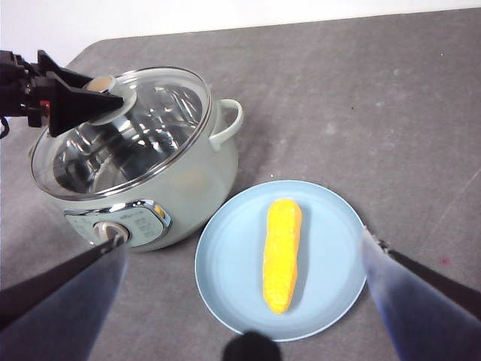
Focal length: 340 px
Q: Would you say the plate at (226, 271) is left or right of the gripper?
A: From what I can see, left.
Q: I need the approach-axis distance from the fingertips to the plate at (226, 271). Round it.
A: 0.22 meters in the pointing direction.
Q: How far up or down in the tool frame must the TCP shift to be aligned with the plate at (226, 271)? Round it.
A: You'd move 0.18 meters down.
